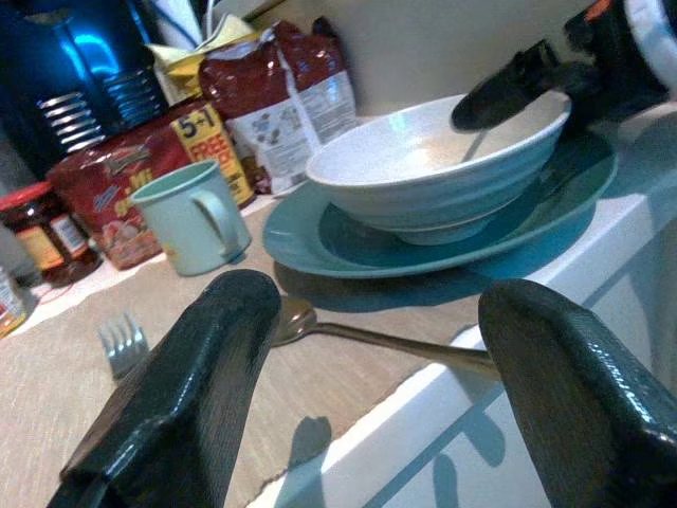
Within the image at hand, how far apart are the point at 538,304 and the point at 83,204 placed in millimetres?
458

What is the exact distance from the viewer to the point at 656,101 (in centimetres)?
21.0

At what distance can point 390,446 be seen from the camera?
189 millimetres

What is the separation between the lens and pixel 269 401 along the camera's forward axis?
0.698 ft

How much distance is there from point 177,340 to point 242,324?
0.043ft

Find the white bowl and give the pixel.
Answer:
(433, 170)

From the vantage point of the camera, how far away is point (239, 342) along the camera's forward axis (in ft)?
0.254

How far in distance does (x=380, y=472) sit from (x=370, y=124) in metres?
0.244

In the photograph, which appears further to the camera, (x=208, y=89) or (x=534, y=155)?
(x=208, y=89)

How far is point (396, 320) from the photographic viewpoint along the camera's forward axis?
234mm

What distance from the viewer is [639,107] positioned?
216 mm

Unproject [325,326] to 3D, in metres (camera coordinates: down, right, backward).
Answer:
(0.040, -0.009, -0.243)

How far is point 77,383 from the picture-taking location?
0.939ft

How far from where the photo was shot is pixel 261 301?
8.9 cm

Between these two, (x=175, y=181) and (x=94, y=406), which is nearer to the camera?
(x=94, y=406)

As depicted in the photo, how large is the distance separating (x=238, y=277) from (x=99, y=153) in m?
0.416

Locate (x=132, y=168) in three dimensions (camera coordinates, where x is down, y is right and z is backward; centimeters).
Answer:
(-8.7, -21.0, -43.6)

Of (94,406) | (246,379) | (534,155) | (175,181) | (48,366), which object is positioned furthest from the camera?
(175,181)
